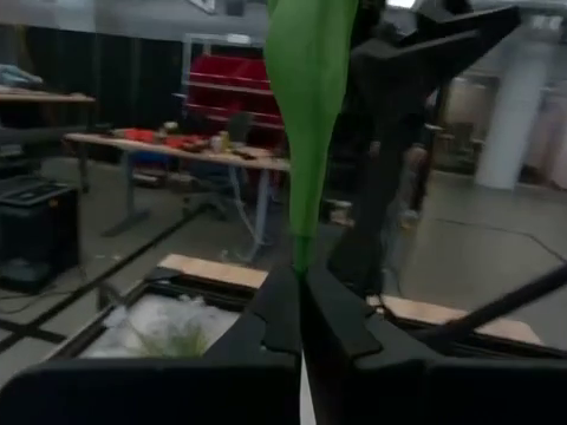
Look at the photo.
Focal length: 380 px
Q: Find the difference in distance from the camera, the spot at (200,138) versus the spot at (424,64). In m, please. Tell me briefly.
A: Estimated 2.86 m.
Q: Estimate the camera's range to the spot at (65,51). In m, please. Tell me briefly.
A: Approximately 4.22 m.
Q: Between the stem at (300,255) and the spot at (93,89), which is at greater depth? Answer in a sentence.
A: I'd go with the spot at (93,89).
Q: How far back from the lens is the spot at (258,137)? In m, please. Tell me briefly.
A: Roughly 3.74 m.
